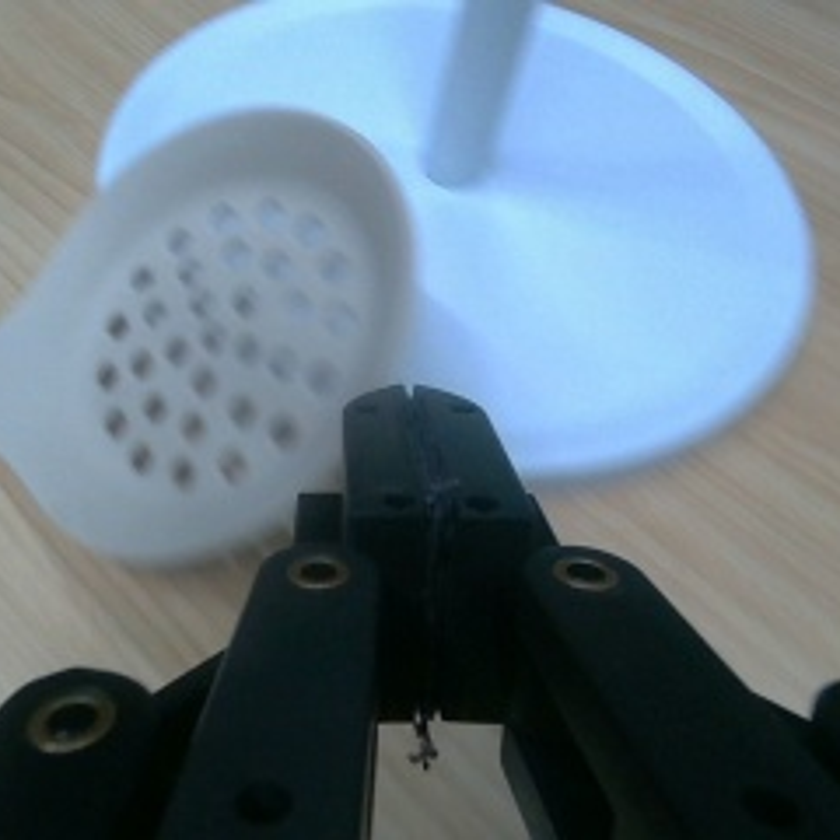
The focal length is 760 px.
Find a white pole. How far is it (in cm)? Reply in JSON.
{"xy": [484, 54], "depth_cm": 19.6}
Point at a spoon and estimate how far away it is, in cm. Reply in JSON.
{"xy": [166, 376], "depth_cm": 17.3}
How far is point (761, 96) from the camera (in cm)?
28.2
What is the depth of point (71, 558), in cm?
16.7
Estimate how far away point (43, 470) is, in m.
0.177
